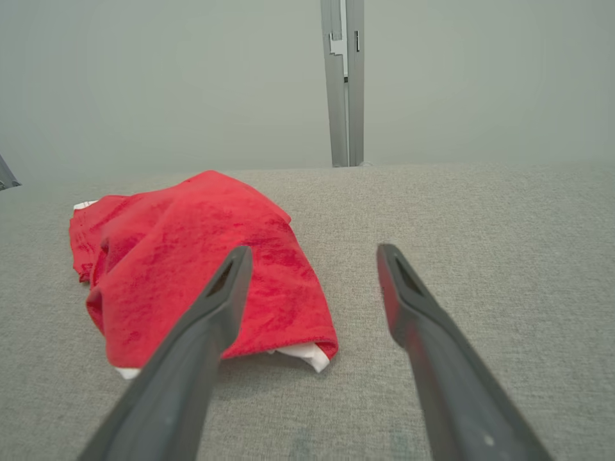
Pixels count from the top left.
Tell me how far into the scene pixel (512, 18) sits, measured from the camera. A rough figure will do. Approximately 527 millimeters.
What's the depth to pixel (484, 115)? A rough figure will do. Approximately 624 millimeters.
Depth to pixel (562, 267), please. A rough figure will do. Approximately 233 millimeters.
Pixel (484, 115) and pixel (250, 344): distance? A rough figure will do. Approximately 660 millimeters.
